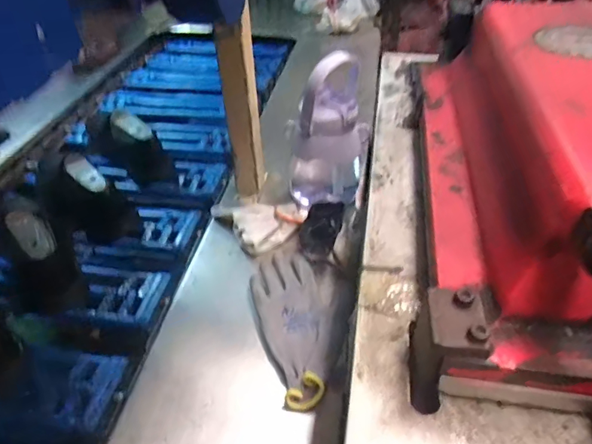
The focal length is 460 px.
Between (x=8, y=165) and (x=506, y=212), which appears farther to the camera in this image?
(x=8, y=165)

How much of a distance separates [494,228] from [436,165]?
119mm

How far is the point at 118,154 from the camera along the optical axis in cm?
85.1

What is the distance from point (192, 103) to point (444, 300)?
0.915 metres

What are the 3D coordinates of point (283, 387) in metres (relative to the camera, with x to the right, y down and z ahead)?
(-0.013, 0.178, 0.489)

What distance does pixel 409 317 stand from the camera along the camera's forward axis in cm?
36.9

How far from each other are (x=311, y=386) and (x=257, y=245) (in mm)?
225

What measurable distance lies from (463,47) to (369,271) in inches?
14.87

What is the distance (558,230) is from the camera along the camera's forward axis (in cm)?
28.7

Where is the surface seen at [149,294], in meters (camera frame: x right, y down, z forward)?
(-0.203, 0.100, 0.629)

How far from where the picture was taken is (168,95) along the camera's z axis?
1.125 m

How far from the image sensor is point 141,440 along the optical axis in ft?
1.468

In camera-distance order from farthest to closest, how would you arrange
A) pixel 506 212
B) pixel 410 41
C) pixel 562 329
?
pixel 410 41
pixel 506 212
pixel 562 329

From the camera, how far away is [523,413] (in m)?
0.307

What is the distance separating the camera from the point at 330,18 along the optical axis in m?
1.327

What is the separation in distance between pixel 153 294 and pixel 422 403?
0.424 metres

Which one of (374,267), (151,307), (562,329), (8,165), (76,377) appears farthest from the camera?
(8,165)

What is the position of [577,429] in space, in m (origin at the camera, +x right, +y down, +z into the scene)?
(0.183, 0.135, 0.299)

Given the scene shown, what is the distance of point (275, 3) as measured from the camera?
5.778ft

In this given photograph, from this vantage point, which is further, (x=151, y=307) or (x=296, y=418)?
(x=151, y=307)

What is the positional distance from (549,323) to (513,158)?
0.488 ft

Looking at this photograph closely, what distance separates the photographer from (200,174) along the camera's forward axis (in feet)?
2.783

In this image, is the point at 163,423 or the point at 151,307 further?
the point at 151,307
